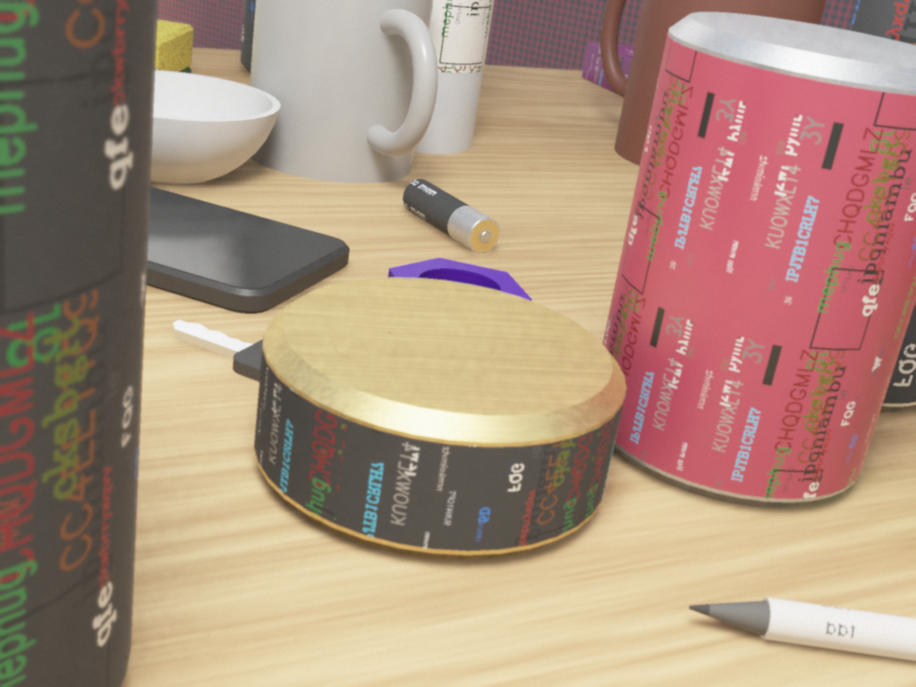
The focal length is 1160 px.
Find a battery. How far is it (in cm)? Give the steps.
Pixel: (452, 216)
Edges: (441, 231), (460, 200)
Span in the image = √((460 - 441)² + (231 - 200)²) = 36 px
Actual span ≈ 1.4 cm
Depth = focal length × actual span / span in the image = 1160 × 1.4 / 36 = 45.1 cm
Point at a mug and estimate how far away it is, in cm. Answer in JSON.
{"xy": [345, 86], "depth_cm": 48.4}
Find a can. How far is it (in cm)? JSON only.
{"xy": [767, 258], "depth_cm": 26.2}
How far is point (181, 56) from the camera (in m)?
0.623
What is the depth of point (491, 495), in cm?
23.9
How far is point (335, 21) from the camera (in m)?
0.473
